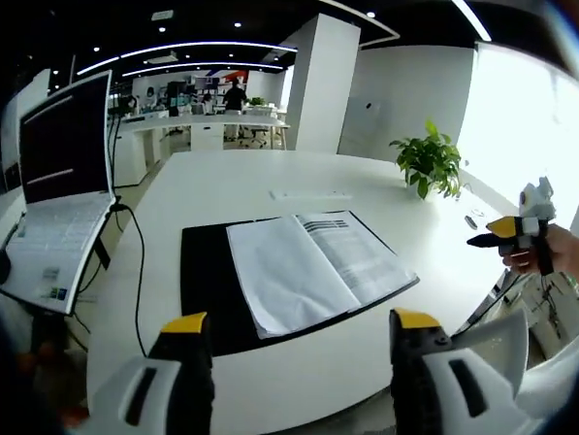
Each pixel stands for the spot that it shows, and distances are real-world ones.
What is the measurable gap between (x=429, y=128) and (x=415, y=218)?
52.5 cm

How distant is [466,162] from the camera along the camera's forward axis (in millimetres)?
682

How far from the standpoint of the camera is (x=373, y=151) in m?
3.082

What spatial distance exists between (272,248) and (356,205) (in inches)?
14.93

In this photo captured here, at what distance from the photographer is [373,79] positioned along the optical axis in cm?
277.5

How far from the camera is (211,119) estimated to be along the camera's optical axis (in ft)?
7.644

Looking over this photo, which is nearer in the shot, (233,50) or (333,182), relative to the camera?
(333,182)

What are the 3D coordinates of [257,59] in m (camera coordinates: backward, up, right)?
(-5.297, 5.280, -1.144)

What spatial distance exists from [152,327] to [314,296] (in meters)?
0.287

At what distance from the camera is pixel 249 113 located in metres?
4.162

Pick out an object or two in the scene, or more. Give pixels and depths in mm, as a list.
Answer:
- folder (306,265): 403 mm
- potted plant (432,161): 731 mm

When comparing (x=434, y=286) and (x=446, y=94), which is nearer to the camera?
(x=434, y=286)

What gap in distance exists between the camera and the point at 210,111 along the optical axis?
3763 mm

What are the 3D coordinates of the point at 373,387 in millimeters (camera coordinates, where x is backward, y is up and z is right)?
(-200, -248, 119)

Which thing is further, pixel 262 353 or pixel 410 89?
pixel 410 89

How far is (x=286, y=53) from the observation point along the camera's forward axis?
5022mm

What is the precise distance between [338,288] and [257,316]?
0.513ft

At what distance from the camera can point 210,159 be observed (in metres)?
0.908
